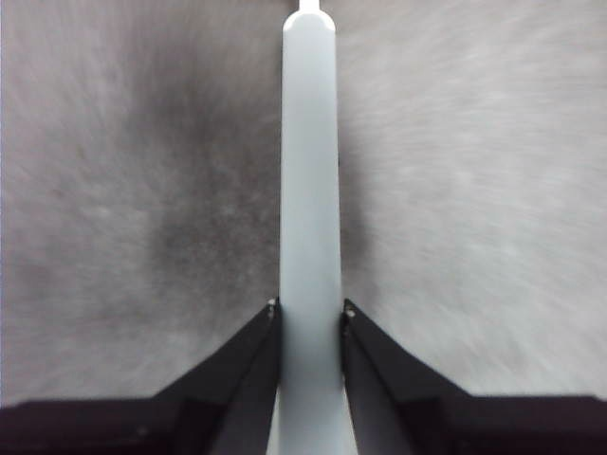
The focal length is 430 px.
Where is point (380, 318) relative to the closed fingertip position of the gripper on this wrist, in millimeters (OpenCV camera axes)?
(31, 14, 60)

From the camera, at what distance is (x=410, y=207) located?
0.207 meters

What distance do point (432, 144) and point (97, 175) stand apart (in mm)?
156

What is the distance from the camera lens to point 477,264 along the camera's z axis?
0.207 metres

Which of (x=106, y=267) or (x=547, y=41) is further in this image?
(x=547, y=41)

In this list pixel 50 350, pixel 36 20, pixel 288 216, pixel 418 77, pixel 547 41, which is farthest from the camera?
pixel 547 41

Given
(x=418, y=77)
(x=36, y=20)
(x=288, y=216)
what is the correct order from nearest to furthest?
(x=288, y=216) < (x=36, y=20) < (x=418, y=77)

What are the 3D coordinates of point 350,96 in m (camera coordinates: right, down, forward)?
(0.020, -0.065, 0.212)

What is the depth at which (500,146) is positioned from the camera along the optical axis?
22.4 cm

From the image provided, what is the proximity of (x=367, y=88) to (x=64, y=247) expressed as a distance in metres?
0.154

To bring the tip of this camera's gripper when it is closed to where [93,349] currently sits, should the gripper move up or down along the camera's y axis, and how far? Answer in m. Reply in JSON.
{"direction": "down", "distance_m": 0.020}

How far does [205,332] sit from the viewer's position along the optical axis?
0.579ft

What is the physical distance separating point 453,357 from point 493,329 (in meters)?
0.025

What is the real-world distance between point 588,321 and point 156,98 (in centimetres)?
23.2

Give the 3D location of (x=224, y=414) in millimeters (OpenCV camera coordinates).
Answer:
(-15, 33, 75)

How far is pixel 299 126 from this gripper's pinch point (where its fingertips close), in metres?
0.059

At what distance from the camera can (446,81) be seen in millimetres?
225

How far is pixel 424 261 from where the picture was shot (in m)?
0.202

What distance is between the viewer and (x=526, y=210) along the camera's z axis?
8.62 inches

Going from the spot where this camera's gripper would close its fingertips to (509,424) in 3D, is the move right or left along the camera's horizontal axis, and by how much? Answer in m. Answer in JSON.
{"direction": "right", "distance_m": 0.025}

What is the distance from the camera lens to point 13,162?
17.5 cm

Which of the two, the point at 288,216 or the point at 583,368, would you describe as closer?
the point at 288,216

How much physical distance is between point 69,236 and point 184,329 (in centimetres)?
5.9

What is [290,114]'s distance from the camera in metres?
0.137

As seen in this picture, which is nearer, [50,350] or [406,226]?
[50,350]

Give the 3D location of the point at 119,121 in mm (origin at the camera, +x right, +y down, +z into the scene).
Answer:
(-83, -46, 187)
